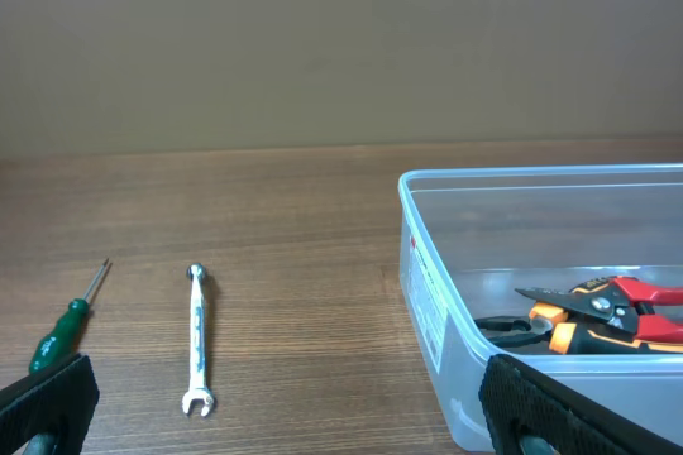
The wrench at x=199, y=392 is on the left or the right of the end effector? Left.
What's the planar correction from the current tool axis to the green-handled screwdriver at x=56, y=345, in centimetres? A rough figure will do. 17 centimetres left, 13 centimetres down.
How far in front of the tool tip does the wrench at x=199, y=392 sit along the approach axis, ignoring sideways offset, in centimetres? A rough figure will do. Approx. 12 centimetres.
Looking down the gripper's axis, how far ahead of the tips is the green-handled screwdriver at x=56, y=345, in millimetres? Approx. 157 millimetres.
